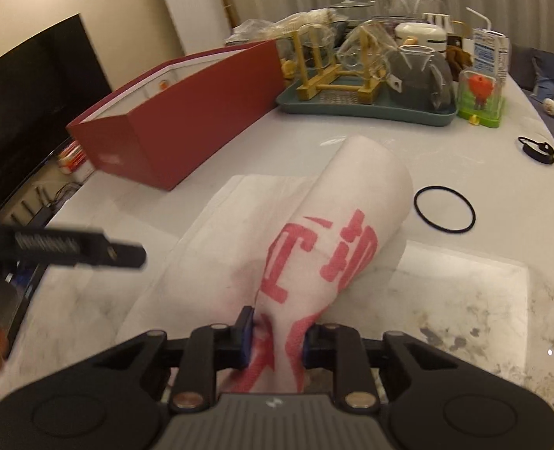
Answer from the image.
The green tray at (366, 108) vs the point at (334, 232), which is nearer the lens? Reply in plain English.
The closer one is the point at (334, 232).
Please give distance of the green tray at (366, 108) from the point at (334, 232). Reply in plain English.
About 27cm.
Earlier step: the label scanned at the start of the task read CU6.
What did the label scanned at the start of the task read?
CU6
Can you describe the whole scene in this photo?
A dark gripper holds a pale cloth with red markings above a shiny white table. A red open box stands at the back left, and a greenish tray holding a yellow rack and other items is at the back. A thin black loop lies on the table to the right.
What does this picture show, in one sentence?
A black gripper is grasping a whitish cloth with red markings on a white table, with a red box and a tray of items behind it.
